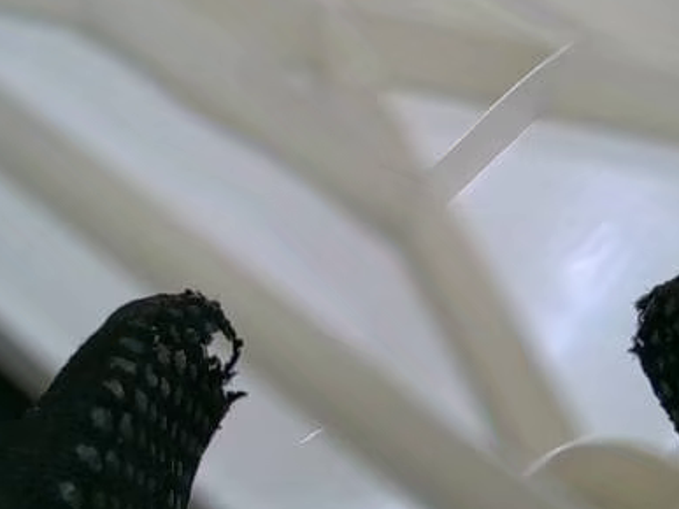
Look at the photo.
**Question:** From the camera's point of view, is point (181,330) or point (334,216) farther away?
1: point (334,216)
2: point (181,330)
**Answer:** 1

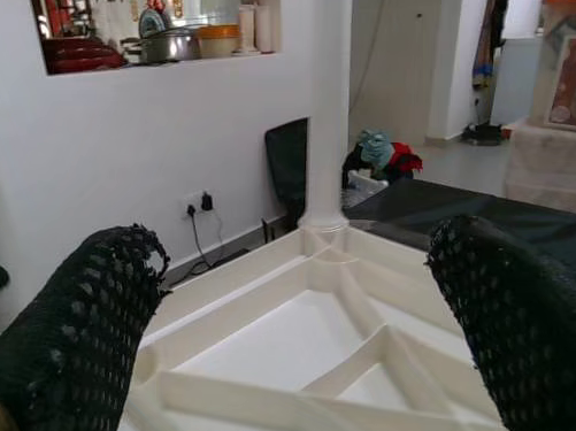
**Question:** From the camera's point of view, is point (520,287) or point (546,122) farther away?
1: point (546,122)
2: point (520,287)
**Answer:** 1

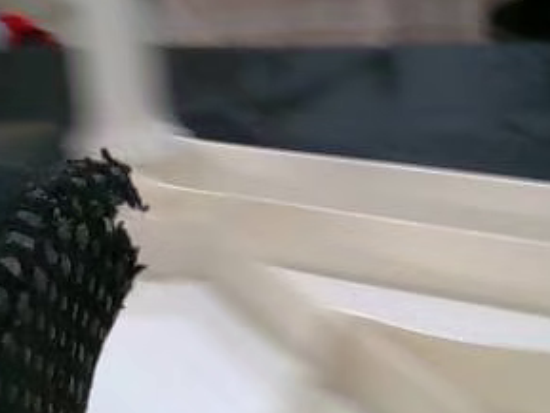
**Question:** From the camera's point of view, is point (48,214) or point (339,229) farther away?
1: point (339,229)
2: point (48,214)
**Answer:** 1

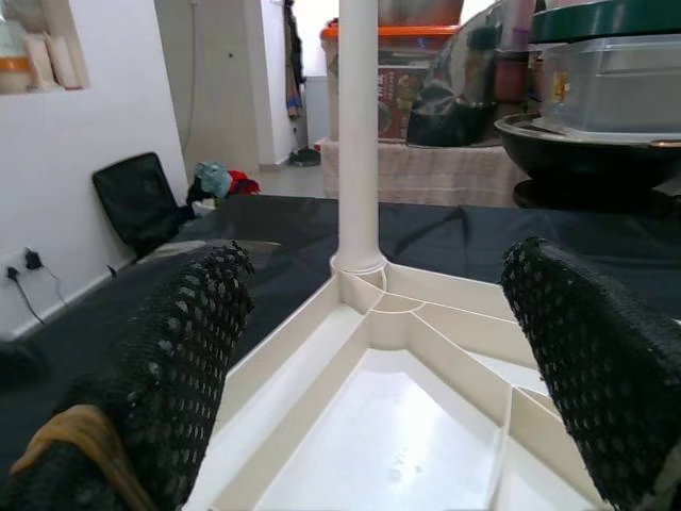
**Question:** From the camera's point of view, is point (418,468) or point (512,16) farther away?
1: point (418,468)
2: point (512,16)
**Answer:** 2

